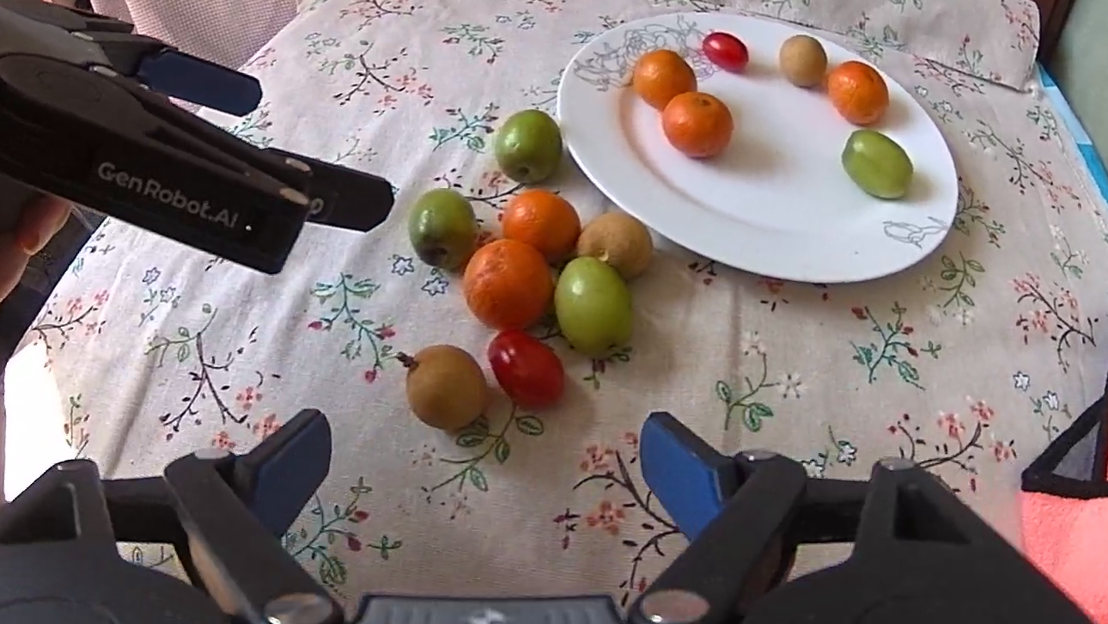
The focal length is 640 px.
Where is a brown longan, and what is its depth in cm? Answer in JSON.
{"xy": [447, 386], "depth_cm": 20.0}
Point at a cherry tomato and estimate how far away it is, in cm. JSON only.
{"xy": [526, 369], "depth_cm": 20.7}
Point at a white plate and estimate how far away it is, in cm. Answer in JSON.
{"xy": [795, 244], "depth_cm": 23.6}
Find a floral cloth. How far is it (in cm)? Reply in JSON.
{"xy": [220, 347], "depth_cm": 24.4}
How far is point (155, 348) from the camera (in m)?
0.25
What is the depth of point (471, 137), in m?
0.31
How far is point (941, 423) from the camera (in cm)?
18.8
